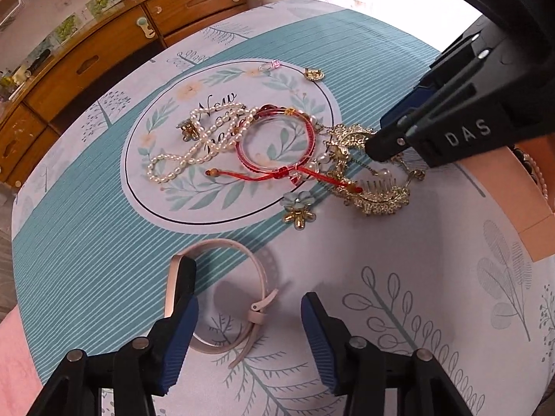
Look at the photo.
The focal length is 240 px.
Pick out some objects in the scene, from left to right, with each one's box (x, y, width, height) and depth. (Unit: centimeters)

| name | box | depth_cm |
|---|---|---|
| pearl necklace | [147, 103, 112, 80] | 18.3 |
| gold flower earring | [176, 119, 23, 23] | 18.3 |
| pink ring | [236, 105, 80, 68] | 16.8 |
| gold flower earring | [280, 191, 36, 39] | 14.6 |

